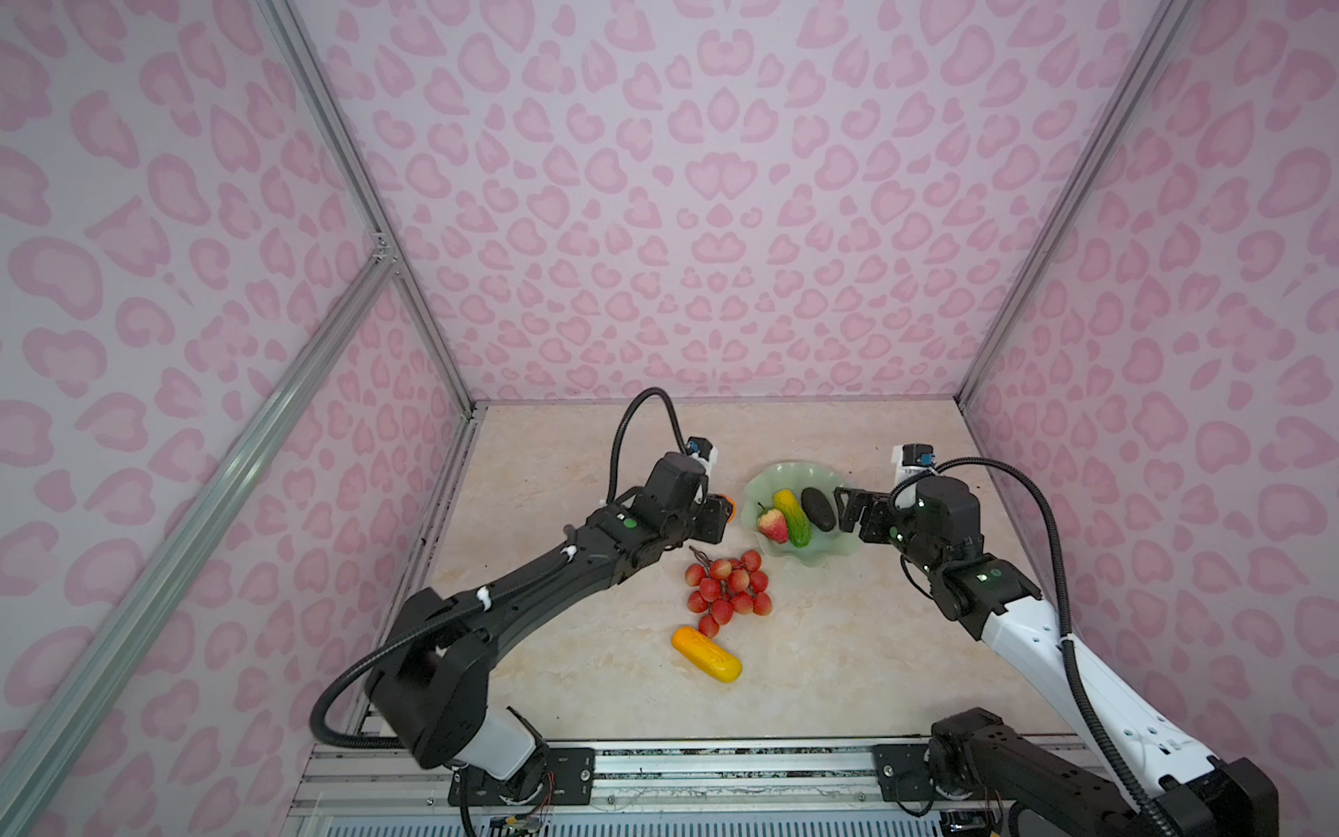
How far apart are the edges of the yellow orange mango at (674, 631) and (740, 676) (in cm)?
12.4
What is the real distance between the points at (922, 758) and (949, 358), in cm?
82.6
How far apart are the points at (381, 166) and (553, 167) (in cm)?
28.0
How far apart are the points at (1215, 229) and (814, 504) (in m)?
0.68
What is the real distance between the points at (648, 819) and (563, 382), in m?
0.87
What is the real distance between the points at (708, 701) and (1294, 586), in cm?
74.5
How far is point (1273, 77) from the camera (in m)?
0.61
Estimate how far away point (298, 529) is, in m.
0.76
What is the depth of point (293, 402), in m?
0.70
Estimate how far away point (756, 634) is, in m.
0.88
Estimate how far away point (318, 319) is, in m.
0.80
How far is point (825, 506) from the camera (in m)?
1.00
